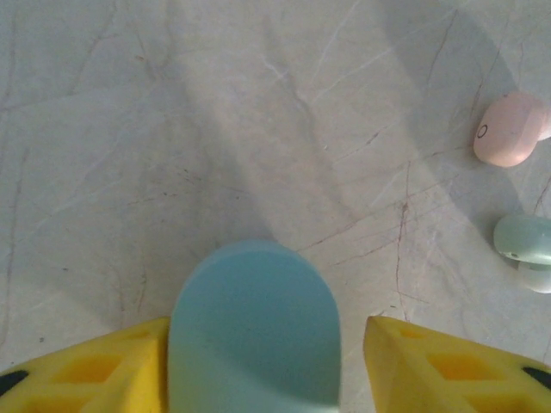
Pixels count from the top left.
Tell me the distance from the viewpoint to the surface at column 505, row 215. 10.8 cm, roughly.
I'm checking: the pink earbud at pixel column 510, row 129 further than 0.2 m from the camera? No.
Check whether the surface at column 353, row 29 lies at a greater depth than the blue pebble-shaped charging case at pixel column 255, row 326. Yes.
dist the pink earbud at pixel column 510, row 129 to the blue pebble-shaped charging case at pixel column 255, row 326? Approximately 8.7 cm.
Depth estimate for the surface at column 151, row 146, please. 9.5 cm from the camera.
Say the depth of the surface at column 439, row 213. 10.5 cm or so.
